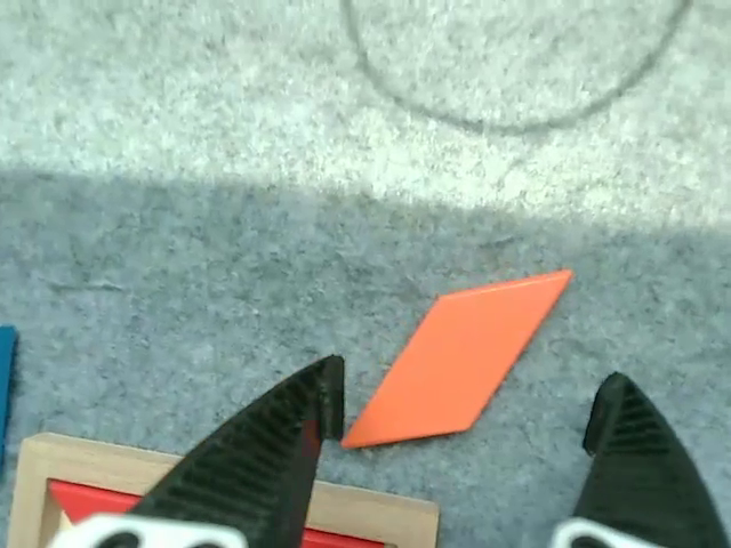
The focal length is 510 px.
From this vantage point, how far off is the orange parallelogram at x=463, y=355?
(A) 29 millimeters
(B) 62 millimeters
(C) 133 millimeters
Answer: C
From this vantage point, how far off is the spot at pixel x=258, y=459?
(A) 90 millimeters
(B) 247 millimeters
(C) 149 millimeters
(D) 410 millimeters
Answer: A
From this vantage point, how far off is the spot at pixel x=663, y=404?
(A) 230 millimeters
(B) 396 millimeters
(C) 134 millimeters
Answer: C
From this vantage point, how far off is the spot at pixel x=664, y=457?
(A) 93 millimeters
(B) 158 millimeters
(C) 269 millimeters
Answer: A
